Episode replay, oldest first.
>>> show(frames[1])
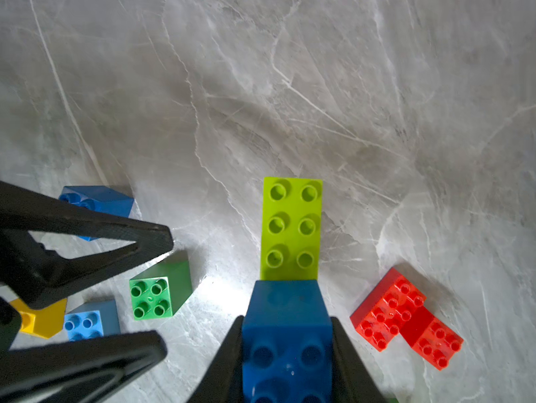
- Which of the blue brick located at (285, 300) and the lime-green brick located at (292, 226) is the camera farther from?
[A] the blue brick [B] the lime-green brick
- [B] the lime-green brick
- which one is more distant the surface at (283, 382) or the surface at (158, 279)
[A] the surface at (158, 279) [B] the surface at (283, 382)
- [A] the surface at (158, 279)
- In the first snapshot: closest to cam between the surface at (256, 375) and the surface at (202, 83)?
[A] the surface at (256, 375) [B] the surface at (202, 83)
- [A] the surface at (256, 375)
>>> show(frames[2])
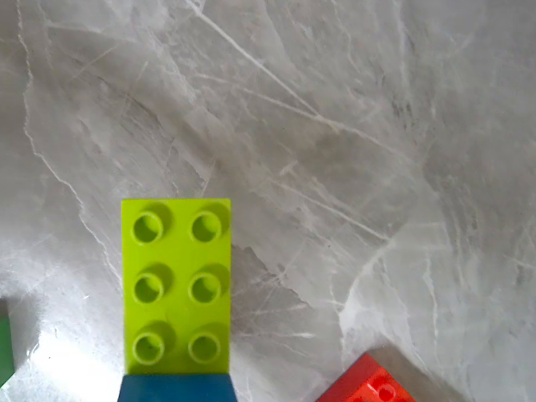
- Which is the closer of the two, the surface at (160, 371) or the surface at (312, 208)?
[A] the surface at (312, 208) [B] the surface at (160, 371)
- [B] the surface at (160, 371)
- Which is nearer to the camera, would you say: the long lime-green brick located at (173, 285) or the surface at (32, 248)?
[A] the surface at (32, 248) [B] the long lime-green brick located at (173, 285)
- [B] the long lime-green brick located at (173, 285)
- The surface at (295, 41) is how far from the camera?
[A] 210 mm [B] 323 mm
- [A] 210 mm
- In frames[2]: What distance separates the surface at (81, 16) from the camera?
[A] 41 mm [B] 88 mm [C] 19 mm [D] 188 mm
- [D] 188 mm
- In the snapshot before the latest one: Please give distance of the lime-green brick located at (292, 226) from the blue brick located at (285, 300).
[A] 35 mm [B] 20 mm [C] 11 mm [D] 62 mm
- [A] 35 mm
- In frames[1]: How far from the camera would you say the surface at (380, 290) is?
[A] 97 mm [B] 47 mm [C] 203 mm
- [C] 203 mm
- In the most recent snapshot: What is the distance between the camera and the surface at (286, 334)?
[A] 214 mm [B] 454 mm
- [A] 214 mm
